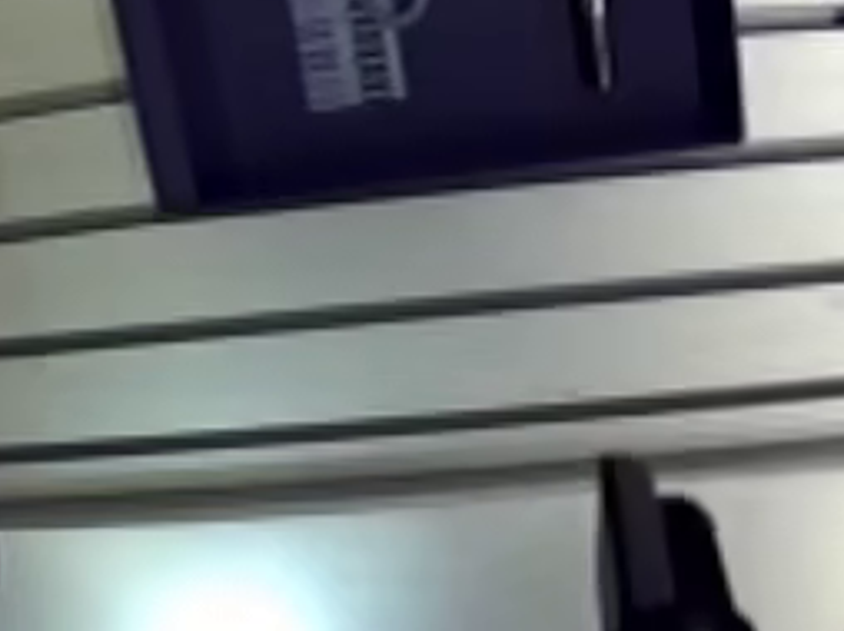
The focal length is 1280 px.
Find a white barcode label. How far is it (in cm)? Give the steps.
Position in the image: (350, 4)
Edge pixels: (298, 46), (406, 28)
Apparent size = sqrt((406 - 298)^2 + (46 - 28)^2) = 109 px
Actual size: about 3.9 cm
Distance from the camera = focal length * actual size / apparent size = 1280 * 3.9 / 109 = 45.8 cm
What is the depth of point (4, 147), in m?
0.47
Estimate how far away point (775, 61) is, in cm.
44.9
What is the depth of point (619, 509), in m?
0.15
